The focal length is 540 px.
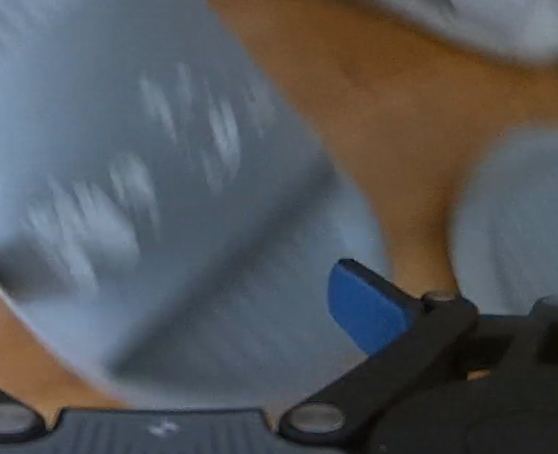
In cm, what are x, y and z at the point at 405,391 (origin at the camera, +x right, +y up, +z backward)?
(2.0, -2.5, -7.8)

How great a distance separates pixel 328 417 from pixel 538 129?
0.638 ft

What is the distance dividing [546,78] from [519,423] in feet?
0.707

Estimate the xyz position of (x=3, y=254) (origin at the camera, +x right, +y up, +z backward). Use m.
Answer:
(-0.064, -0.008, -0.115)

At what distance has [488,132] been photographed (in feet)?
0.696

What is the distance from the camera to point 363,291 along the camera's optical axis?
12.3 cm

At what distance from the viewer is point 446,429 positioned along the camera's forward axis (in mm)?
64

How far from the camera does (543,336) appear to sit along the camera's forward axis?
0.088 m

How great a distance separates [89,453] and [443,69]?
20.2cm

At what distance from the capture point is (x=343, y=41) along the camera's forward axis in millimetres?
203

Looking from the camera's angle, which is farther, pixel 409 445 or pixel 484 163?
pixel 484 163

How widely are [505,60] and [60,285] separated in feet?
0.687

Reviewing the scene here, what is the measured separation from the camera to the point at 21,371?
0.468ft

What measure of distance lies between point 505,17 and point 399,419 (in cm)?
19.9

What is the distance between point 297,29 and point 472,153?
0.085 meters

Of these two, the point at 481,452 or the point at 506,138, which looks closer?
the point at 481,452

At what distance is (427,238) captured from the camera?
191 millimetres

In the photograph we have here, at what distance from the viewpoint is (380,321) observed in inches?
4.53

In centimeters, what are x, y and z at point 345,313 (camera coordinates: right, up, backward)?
(1.6, -2.1, -12.9)

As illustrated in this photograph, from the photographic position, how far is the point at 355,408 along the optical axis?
2.84 inches
